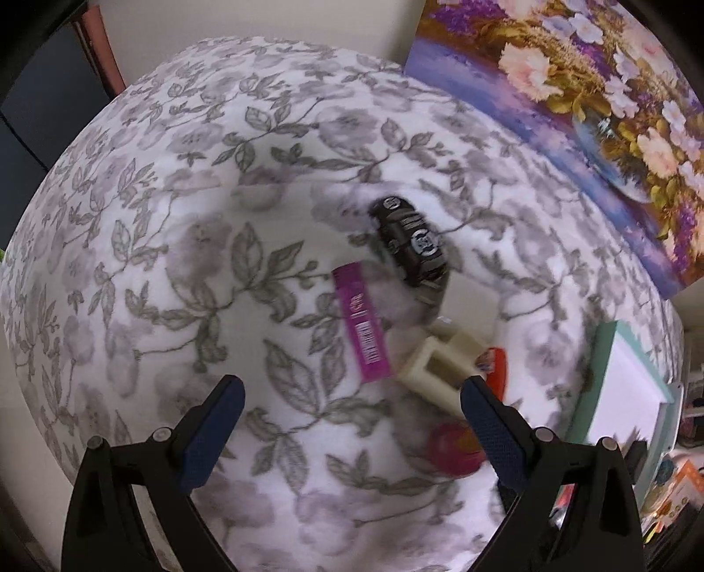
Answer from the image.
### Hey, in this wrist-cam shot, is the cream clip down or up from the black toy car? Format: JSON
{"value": "down"}

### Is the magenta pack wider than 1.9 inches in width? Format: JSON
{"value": false}

